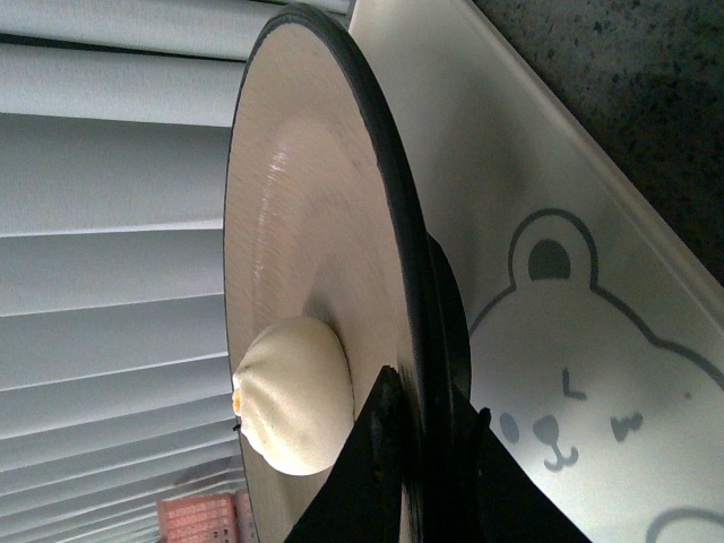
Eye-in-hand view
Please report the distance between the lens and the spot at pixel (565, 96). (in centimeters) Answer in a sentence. That's 12.4 centimetres.
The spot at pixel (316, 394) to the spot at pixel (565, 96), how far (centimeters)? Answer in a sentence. The distance is about 11.6 centimetres.
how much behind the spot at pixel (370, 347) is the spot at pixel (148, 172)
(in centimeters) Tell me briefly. About 20.5 centimetres further away.
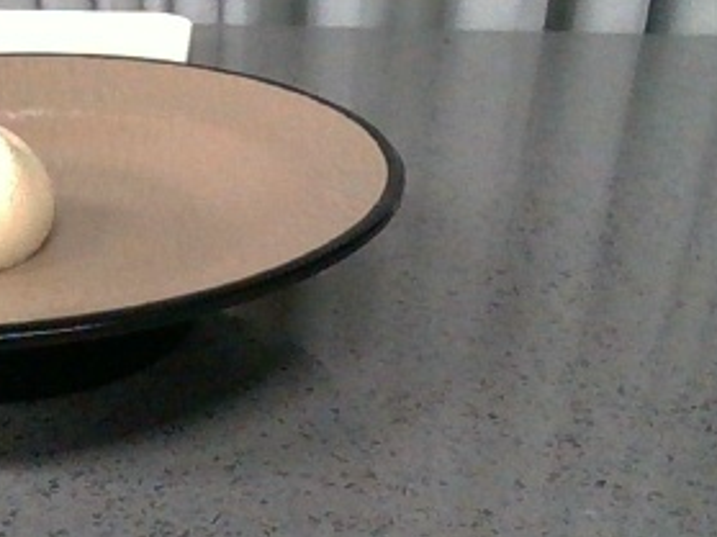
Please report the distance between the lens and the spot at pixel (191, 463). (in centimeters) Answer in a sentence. That's 23.1 centimetres.
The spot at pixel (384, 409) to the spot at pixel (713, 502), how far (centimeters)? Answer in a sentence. The distance is about 7.8 centimetres.
